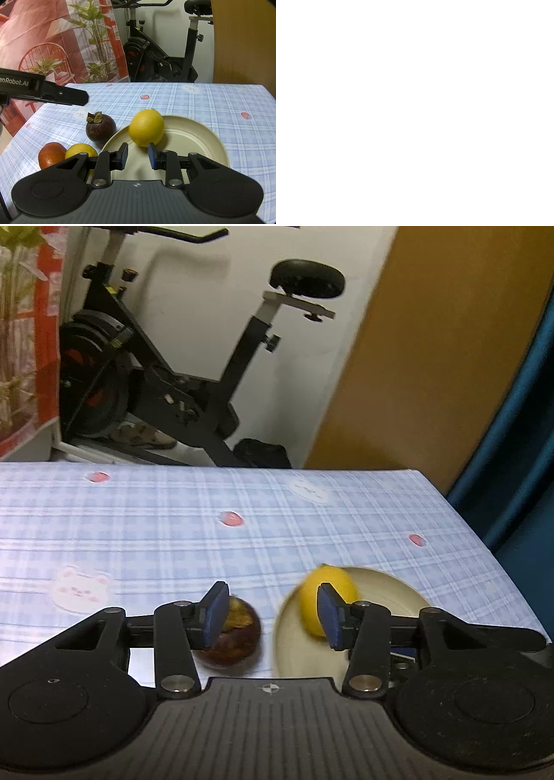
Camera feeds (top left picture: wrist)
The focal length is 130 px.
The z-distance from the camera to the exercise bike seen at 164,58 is 75.8 cm.
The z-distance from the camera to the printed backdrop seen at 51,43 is 66.2 cm.
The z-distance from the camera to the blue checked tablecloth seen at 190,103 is 29.4 cm.
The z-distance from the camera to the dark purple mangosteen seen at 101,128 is 21.9 cm.
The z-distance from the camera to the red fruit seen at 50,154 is 17.9 cm.
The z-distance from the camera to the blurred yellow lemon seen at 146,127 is 18.7 cm.
